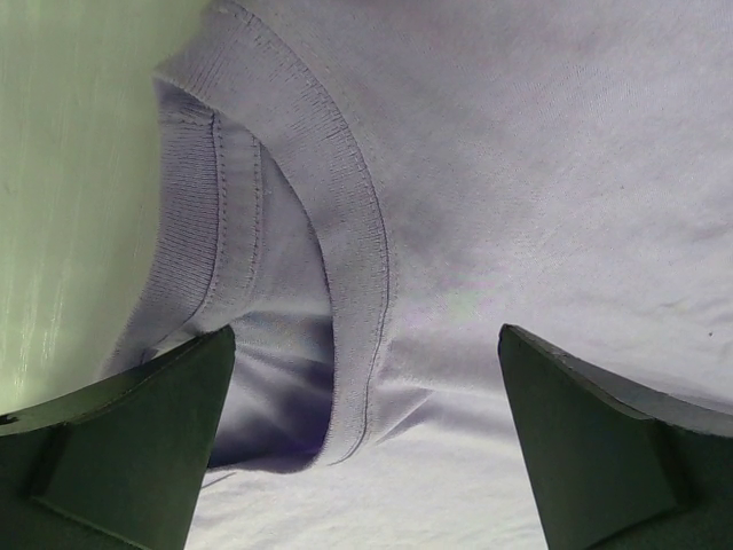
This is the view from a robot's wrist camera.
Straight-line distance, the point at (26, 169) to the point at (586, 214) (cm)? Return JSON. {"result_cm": 17.3}
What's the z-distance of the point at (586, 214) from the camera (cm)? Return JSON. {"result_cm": 16.3}
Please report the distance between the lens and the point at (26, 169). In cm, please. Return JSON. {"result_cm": 11.0}
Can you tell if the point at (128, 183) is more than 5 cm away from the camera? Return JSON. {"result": true}
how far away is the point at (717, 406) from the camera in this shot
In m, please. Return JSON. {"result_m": 0.287}
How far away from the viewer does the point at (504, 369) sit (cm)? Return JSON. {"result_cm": 14.4}
